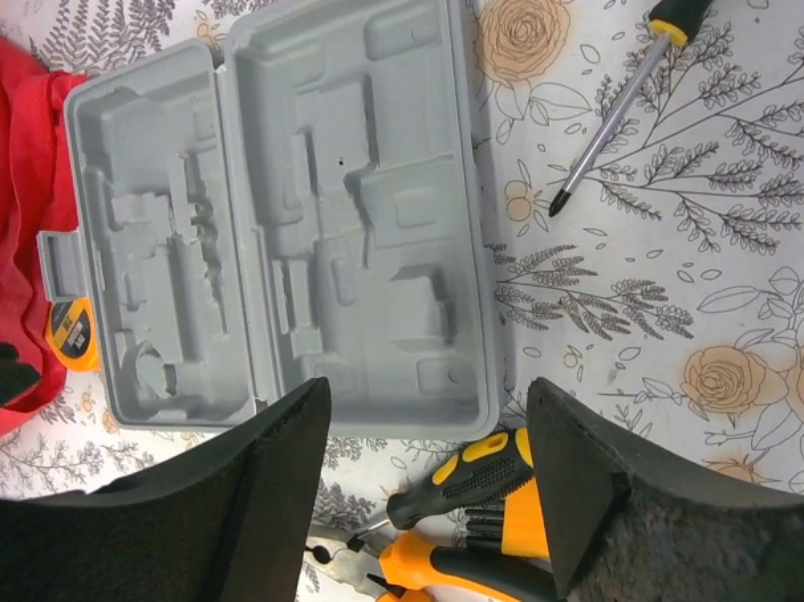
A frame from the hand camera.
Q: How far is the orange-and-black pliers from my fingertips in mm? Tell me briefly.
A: 136mm, roughly.
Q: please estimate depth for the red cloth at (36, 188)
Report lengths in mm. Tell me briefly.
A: About 327mm.
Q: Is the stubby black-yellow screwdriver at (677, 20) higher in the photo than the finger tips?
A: Yes.
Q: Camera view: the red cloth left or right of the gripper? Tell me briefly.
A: Hmm, left.
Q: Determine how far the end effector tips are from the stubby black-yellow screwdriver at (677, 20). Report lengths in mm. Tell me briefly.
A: 151mm in a straight line.
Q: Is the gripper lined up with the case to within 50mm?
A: no
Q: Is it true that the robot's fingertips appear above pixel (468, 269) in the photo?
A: No.
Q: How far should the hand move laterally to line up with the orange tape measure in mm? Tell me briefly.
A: Maybe 229mm left.
